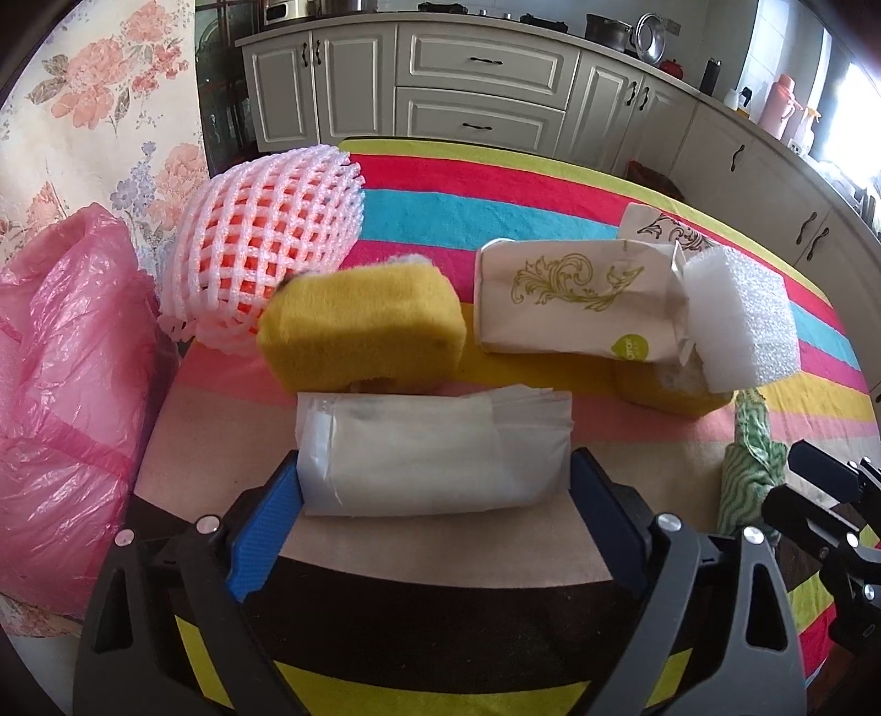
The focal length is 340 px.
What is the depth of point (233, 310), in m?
0.103
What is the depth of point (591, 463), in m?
0.097
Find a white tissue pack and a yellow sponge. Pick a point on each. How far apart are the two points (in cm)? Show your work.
White tissue pack: at (374, 456), depth ~ 10.3 cm
Yellow sponge: at (390, 321), depth ~ 9.6 cm
Gap across the image ~ 4.2 cm
Depth gap = 10.3 - 9.6 = 0.7 cm
Straight-line distance = sqrt(gap across the image**2 + depth gap**2) = sqrt(4.2**2 + 0.7**2) = 4.3 cm
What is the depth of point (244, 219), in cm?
10.0
